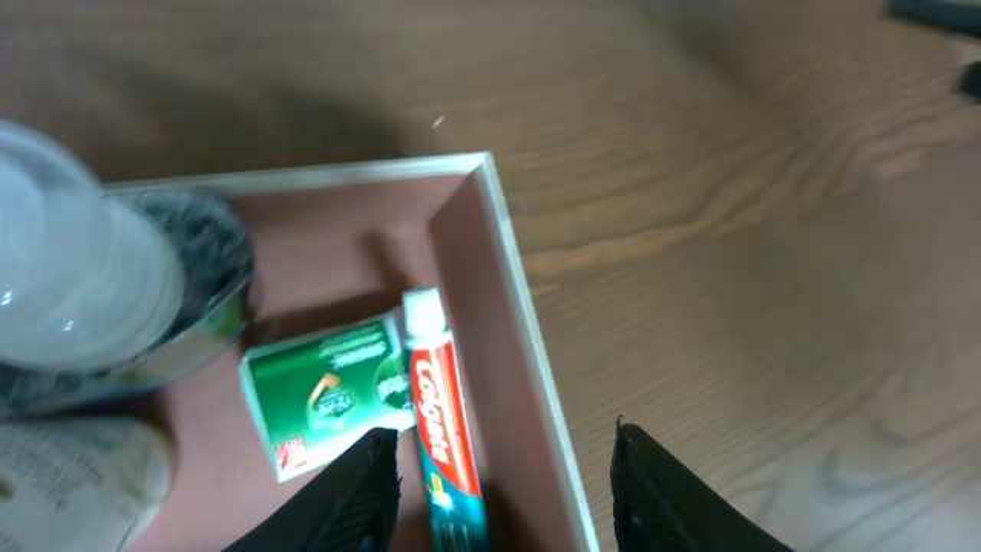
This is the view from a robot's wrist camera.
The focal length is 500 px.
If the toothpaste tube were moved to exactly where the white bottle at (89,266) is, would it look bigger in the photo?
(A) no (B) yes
B
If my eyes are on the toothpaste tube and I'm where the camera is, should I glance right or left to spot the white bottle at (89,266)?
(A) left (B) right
A
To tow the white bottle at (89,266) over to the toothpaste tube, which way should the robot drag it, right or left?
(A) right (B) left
A
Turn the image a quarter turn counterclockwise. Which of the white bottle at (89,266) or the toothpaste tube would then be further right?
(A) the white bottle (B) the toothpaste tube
B
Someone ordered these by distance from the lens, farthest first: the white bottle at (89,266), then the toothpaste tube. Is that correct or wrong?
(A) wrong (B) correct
A
